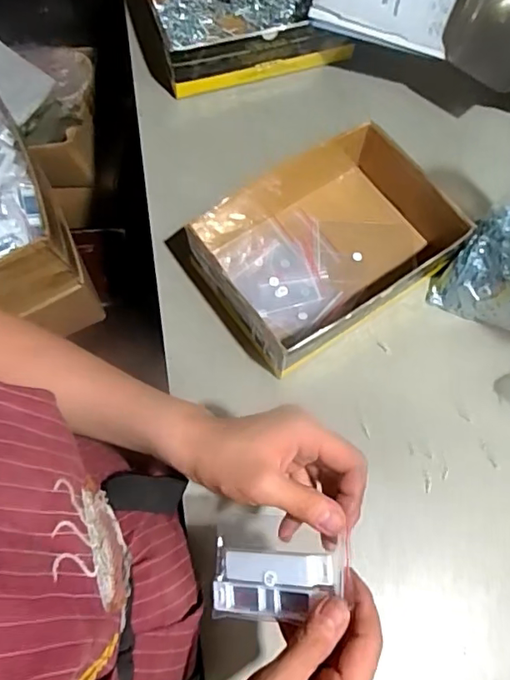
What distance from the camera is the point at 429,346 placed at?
1.926ft

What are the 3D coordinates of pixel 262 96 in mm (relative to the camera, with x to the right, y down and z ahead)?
(10, -318, 711)

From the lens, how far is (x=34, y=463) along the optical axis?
288mm

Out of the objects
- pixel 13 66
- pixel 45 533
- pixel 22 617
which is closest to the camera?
pixel 22 617

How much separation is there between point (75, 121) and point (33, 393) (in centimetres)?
77.2

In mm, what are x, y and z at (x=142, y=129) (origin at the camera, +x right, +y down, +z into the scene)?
(-141, -265, 686)

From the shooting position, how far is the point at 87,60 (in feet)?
3.419

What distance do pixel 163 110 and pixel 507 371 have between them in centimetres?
51.6

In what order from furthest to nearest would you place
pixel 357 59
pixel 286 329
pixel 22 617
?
pixel 357 59 > pixel 286 329 > pixel 22 617

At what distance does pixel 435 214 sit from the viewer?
613 millimetres

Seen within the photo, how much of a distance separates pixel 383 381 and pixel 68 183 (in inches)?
30.77

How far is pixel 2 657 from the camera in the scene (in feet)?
0.724

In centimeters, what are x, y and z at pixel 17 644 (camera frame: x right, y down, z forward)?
(-10.0, 12.7, 22.8)

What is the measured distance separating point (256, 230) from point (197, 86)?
8.53 inches

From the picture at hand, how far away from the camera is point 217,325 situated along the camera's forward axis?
59.8cm

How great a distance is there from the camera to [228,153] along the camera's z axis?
0.679 m

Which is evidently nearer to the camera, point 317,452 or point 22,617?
point 22,617

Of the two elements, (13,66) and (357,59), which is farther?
(13,66)

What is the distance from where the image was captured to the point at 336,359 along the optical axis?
1.925 feet

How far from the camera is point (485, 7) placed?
2.200 feet

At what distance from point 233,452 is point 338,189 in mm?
406

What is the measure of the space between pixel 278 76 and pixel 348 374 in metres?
0.413
